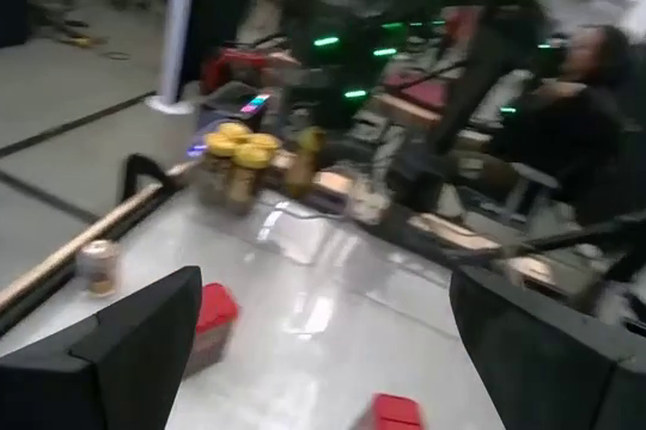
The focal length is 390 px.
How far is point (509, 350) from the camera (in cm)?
8.1
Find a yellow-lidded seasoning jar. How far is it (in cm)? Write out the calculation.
Location: (253, 157)
Endpoints: (234, 210), (256, 147)
Size in pixels = √((256 - 234)² + (210 - 147)²) = 67 px
Physical size ≈ 10.7 cm
Depth = focal length · physical size / size in pixels = 390 · 10.7 / 67 = 62.3 cm
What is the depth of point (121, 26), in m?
4.110
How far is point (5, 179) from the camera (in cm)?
178.4
